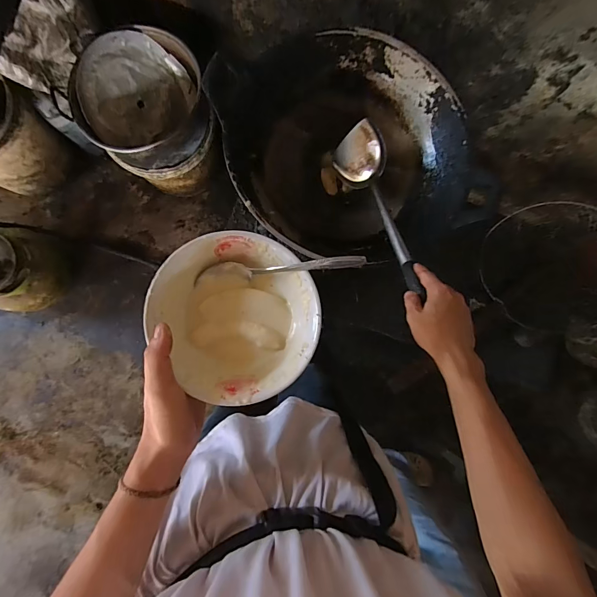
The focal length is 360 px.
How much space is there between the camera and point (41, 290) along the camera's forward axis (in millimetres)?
1216

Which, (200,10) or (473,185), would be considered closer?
(473,185)

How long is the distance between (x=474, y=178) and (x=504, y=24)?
39.8 cm

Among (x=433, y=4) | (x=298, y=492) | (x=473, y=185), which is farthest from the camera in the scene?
(x=433, y=4)

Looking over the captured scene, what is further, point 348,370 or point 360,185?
point 348,370

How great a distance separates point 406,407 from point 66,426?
134.9cm

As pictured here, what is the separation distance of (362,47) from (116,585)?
882mm

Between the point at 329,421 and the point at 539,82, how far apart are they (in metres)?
1.026

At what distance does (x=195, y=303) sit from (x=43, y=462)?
145.0 cm

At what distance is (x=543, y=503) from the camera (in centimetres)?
34.1

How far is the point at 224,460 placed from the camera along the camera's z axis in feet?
1.362

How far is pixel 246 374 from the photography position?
1.169ft

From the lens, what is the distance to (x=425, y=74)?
28.00 inches

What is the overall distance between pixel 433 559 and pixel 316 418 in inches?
30.14

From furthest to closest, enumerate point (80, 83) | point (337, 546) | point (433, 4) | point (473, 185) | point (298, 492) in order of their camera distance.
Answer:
point (80, 83) > point (433, 4) > point (473, 185) > point (298, 492) > point (337, 546)

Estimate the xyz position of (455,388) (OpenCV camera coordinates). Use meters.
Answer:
(0.177, 0.102, 0.410)

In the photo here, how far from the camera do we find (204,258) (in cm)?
35.2

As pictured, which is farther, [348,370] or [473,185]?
[348,370]

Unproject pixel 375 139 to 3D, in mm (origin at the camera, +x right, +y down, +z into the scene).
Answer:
(147, -303, 693)

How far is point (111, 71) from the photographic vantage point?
39.61 inches

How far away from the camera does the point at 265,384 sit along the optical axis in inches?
13.13

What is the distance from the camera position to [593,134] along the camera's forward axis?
3.571 feet

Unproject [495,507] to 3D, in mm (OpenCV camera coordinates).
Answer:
(197, 208, 362)
